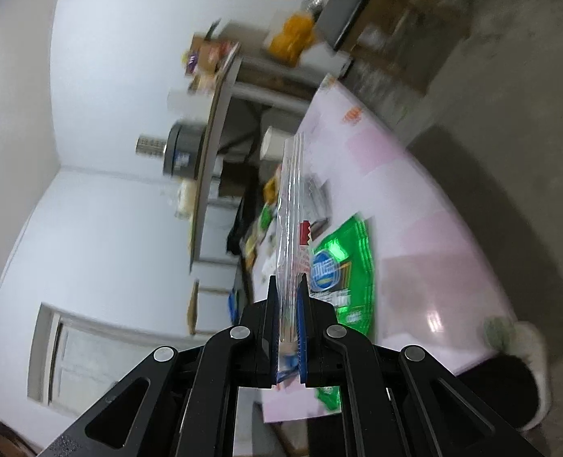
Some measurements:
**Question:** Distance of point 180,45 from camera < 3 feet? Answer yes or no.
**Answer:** no

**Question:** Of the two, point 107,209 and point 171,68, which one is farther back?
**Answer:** point 107,209

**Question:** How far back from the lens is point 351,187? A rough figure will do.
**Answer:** around 1 foot

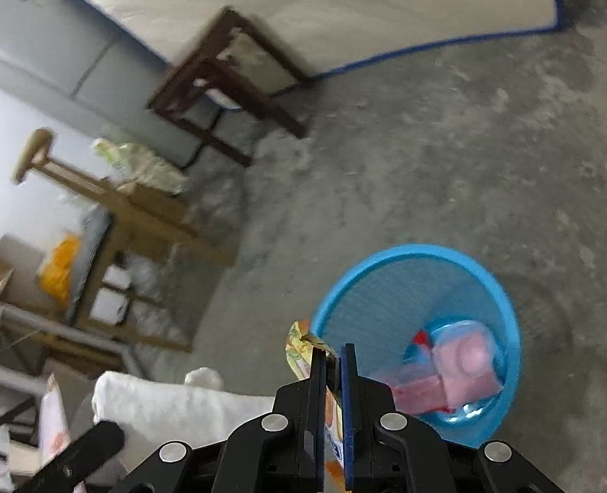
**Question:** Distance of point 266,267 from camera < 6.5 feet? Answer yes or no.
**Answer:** yes

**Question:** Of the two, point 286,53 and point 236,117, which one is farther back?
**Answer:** point 236,117

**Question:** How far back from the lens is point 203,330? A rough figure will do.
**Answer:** around 3 feet

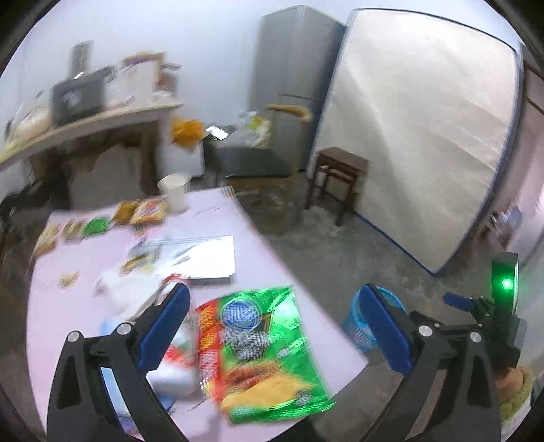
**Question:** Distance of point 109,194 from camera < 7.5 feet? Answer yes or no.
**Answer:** yes

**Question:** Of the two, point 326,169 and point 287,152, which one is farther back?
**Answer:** point 287,152

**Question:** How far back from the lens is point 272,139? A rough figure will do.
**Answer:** around 4 feet

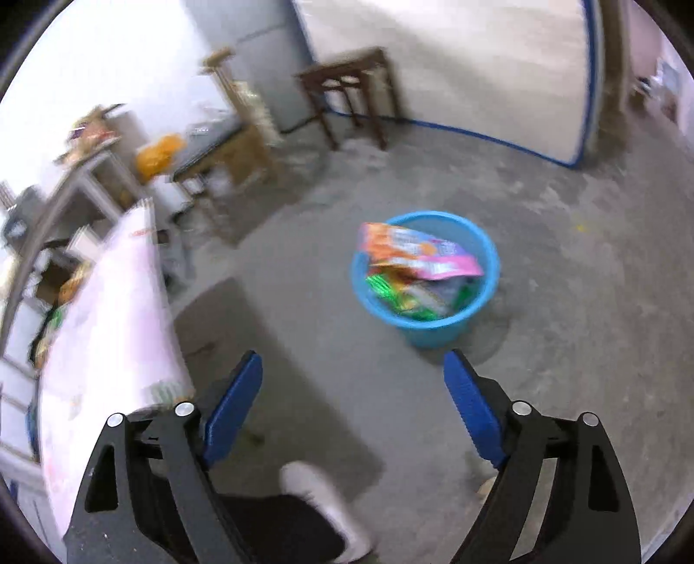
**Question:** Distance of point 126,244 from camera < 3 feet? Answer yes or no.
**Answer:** yes

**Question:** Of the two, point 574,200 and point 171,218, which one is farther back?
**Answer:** point 171,218

